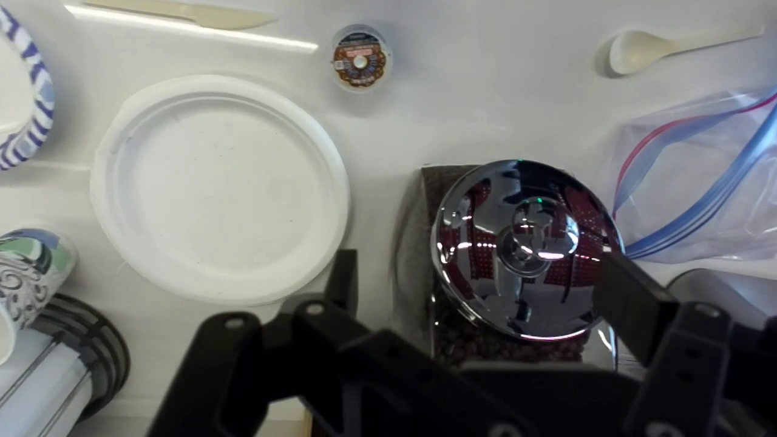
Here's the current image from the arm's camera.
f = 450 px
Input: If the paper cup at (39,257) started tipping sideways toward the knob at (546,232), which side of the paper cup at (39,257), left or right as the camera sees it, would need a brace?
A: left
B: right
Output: B
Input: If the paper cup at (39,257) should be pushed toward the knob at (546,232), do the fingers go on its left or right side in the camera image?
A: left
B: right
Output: A
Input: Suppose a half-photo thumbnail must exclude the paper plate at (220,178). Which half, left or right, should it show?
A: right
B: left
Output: A
